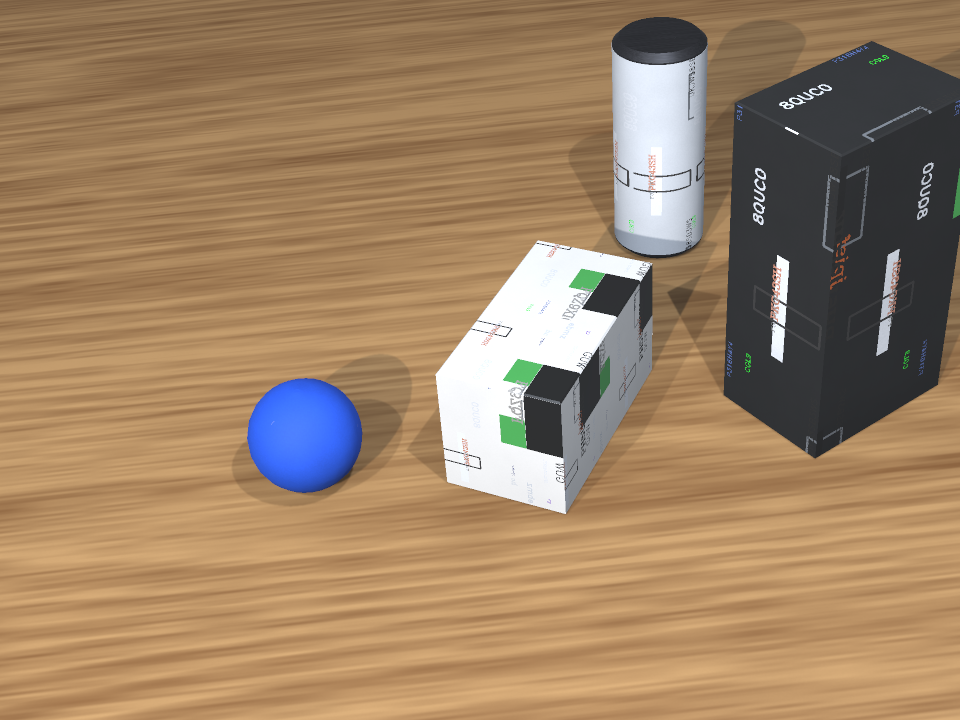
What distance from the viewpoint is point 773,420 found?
782 millimetres

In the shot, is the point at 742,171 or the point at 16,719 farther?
the point at 742,171

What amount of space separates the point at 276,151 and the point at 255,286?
0.161 meters

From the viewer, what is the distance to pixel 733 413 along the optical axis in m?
0.799

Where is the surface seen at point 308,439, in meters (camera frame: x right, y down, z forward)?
(-0.082, 0.038, 0.736)

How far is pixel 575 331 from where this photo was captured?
746 millimetres

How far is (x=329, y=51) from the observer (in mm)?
1163

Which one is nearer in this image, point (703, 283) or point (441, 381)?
point (441, 381)

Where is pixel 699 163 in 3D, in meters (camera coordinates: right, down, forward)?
(0.126, -0.113, 0.884)

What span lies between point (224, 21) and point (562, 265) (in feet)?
1.766

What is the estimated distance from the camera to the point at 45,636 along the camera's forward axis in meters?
0.707

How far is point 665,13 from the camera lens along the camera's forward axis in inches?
46.30

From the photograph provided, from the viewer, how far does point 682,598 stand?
69.9 cm

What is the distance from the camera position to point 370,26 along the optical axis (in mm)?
1193

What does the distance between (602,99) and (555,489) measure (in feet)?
1.372

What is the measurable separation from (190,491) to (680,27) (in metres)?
0.369

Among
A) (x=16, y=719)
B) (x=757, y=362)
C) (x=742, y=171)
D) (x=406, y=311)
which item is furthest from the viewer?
(x=406, y=311)

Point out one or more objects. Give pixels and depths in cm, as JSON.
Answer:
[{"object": "can", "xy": [659, 135], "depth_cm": 86.0}, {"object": "ball", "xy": [304, 435], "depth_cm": 73.6}]
